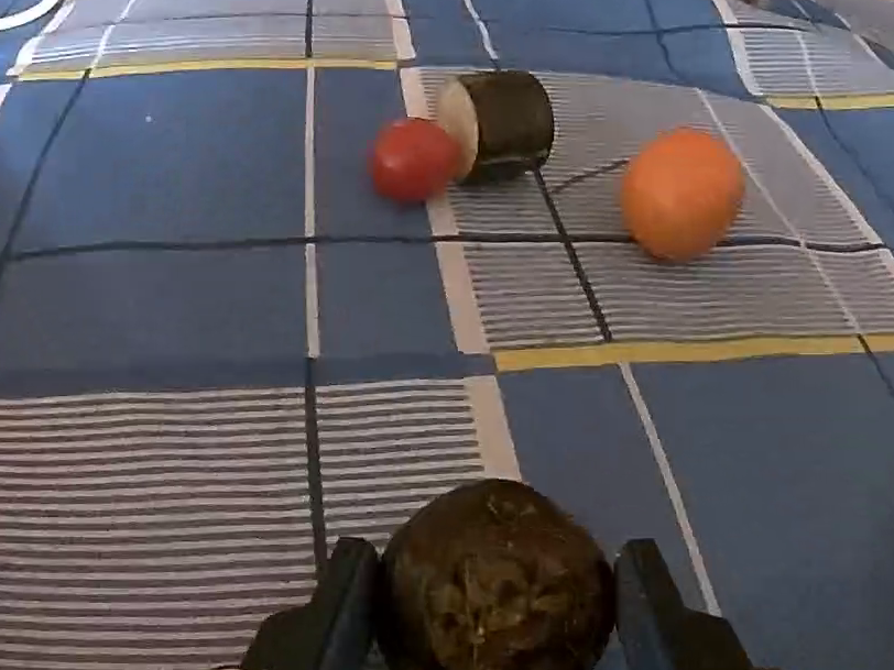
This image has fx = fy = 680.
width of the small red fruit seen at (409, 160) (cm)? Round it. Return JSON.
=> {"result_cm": 3}
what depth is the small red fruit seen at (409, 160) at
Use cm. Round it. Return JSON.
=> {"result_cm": 19}
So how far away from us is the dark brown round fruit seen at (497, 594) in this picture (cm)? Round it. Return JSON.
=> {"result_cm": 10}
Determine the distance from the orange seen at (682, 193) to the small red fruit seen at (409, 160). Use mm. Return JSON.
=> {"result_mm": 79}
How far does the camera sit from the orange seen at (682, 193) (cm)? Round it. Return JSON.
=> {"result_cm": 18}
